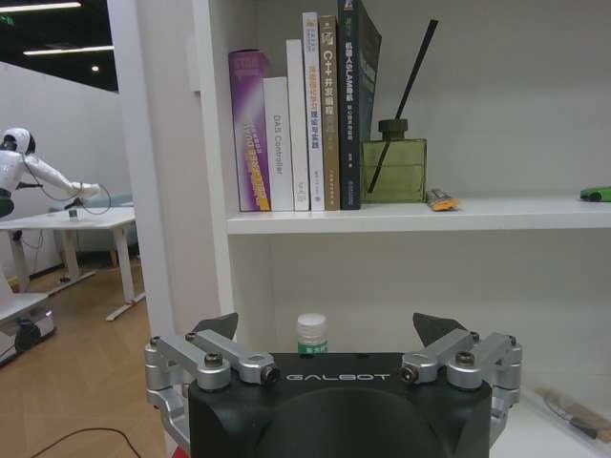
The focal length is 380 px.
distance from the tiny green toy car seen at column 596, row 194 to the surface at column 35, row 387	2541 millimeters
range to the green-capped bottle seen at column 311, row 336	493 millimeters
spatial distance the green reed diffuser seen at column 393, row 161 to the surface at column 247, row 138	203 millimeters
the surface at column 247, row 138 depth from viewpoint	488 millimeters
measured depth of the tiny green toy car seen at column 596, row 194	469 millimeters
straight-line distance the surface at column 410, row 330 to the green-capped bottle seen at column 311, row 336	287 millimeters
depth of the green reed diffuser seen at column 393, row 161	526 millimeters
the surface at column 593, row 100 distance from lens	597 millimeters
